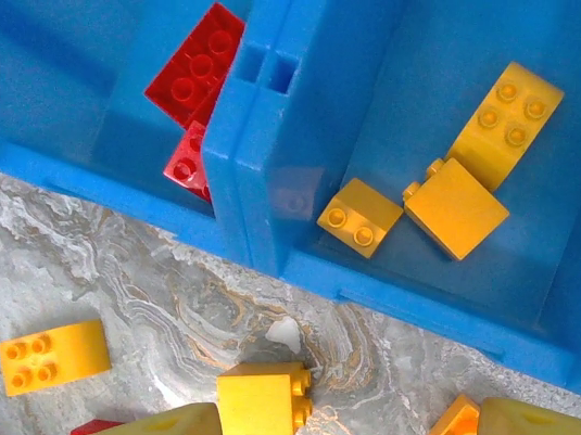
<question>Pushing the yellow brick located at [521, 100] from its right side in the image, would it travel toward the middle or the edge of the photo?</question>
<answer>the middle</answer>
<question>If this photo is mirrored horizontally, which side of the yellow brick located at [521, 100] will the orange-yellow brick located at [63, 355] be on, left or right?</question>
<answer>right</answer>
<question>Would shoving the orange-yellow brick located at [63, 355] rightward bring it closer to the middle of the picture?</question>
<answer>yes</answer>
